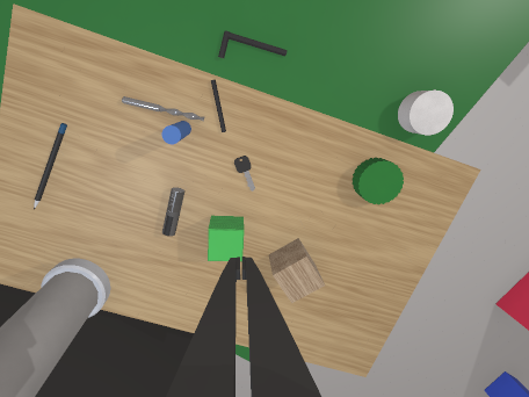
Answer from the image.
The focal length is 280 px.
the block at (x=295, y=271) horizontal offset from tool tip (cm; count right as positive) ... 7.1
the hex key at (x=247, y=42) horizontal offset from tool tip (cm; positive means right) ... 1.0
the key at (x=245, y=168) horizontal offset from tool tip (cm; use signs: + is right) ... 0.8
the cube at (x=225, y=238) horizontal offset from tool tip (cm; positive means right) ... -1.8
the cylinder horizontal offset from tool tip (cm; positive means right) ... -6.6
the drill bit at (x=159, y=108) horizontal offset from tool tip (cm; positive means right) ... -10.0
